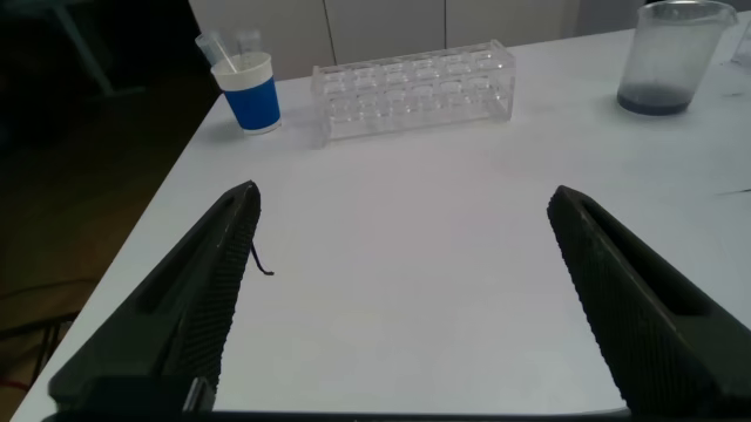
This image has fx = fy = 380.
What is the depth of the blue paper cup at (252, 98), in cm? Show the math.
True span ≈ 10.0 cm
Opposite edges: (239, 58), (263, 132)
Apparent span = √((263 - 239)² + (132 - 58)²) = 78 px
Distance from the camera = focal length · true span / apparent span = 380 · 10.0 / 78 = 48.7 cm
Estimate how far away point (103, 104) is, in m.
2.955
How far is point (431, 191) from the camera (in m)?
0.384
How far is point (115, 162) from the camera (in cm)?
221.7
